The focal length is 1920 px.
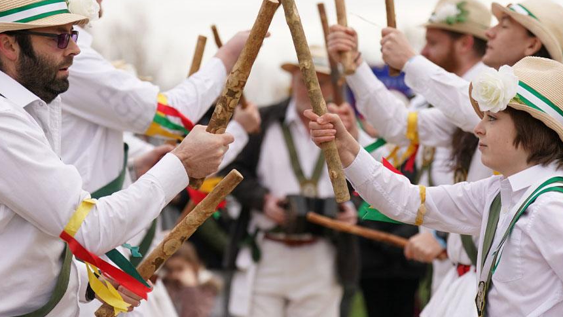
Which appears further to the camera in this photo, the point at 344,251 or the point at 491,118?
the point at 344,251

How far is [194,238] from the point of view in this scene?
58.8 feet

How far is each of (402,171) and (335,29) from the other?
2493 mm

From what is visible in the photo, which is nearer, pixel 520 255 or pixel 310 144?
pixel 520 255

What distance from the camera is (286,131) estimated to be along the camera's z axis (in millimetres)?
13829

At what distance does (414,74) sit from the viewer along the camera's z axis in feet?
29.8

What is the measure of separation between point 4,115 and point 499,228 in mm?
1758

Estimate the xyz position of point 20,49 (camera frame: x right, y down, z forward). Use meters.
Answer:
(-0.91, -0.38, 6.69)

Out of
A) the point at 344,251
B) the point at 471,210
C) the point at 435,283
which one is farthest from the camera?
the point at 344,251

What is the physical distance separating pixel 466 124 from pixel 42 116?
2.82 meters

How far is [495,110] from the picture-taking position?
6.62 meters

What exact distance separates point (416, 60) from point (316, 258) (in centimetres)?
481

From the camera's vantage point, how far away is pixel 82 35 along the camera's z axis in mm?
8828

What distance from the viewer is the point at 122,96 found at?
8.54 metres

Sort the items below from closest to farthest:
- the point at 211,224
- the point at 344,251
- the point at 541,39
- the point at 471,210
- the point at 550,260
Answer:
the point at 550,260 → the point at 471,210 → the point at 541,39 → the point at 344,251 → the point at 211,224

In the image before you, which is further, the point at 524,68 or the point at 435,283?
the point at 435,283

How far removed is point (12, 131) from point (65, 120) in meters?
2.38

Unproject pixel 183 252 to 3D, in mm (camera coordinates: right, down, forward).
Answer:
(-842, 808, 16536)

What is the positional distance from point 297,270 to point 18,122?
7.44 m

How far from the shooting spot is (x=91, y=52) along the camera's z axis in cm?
858

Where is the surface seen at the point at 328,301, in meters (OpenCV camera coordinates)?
(0.34, 1.03, 13.81)

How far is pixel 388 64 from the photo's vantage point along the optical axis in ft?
30.6

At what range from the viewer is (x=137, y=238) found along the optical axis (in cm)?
1016
